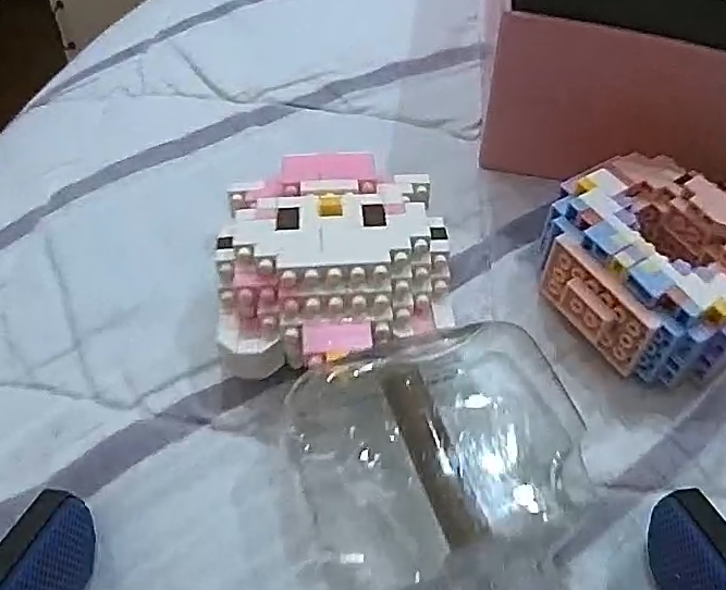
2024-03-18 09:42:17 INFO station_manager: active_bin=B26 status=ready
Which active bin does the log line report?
The log line reports the active bin as B26.
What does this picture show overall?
A toy figure and another colourful object, both built from small studded bricks, sit on a white marble-patterned surface with a clear plastic-like object in front and blue-padded gripper fingers at the bottom corners.
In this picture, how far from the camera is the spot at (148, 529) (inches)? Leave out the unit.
4
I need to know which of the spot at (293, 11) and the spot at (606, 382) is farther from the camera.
spot at (293, 11)
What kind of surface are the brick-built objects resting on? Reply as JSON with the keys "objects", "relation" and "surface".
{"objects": "brick-built objects", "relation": "on", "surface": "white marble-patterned surface with grey veins"}
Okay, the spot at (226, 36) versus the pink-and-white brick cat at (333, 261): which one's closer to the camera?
pink-and-white brick cat at (333, 261)
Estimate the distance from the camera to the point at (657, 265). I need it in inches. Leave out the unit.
5
